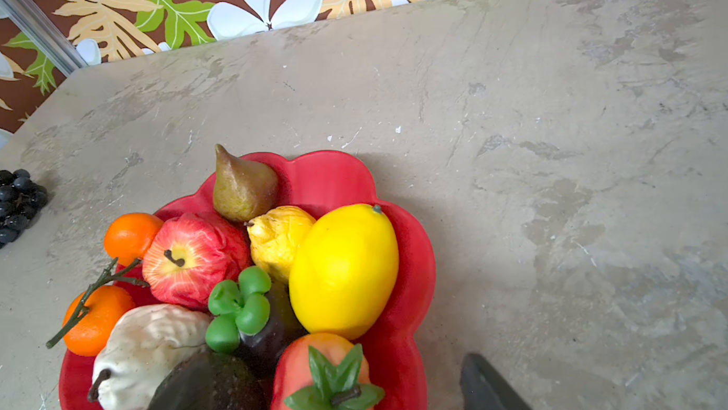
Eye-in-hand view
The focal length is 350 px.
[request] From the wrist cam's point of view, where is the green calyx at (335, 400) relative to the gripper's aim, horizontally and vertically?
[reply] right 0.3 centimetres and down 7.6 centimetres
[request] How far to the side of the end effector does the apple lie?
[reply] left 8.9 centimetres
[request] need to line the fingers up with the pear, which way, left or right?
[reply] left
[request] How far should the end effector advance along its axis to be level with the apple?
[reply] 13.3 centimetres
[request] Follow the gripper's pointing line: does it get within 2 centimetres of the red fruit bowl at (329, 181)? Return a boolean.
[reply] false
[request] How far must you still advance to be level with the green calyx at (335, 400)?
[reply] 4.2 centimetres
